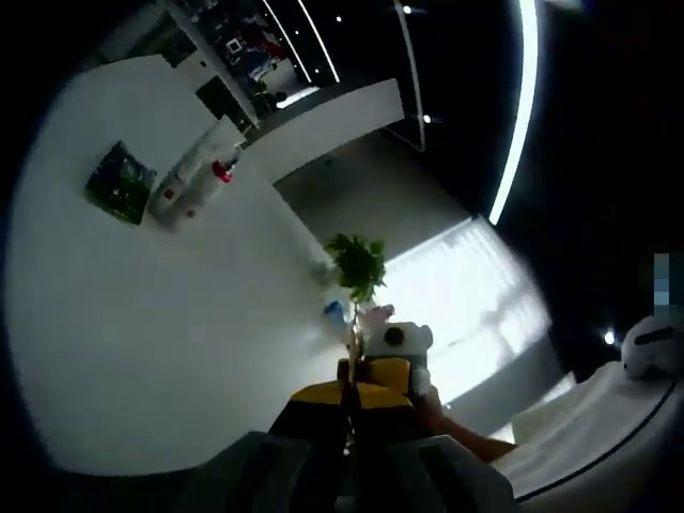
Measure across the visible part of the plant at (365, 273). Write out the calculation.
Actual span ≈ 32.9 cm
Endpoints: (351, 236), (373, 294)
Span in the image = √((373 − 351)² + (294 − 236)²) = 62 px
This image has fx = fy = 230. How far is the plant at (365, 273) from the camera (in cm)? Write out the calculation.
Distance from the camera = focal length × actual span ÷ span in the image = 230 × 32.9 ÷ 62 = 122.0 cm
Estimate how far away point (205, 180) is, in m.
0.27
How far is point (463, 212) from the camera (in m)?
2.61
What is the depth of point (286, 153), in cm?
241.0
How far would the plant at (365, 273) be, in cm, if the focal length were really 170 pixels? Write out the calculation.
Distance from the camera = focal length × actual span ÷ span in the image = 170 × 32.9 ÷ 62 = 90.2 cm
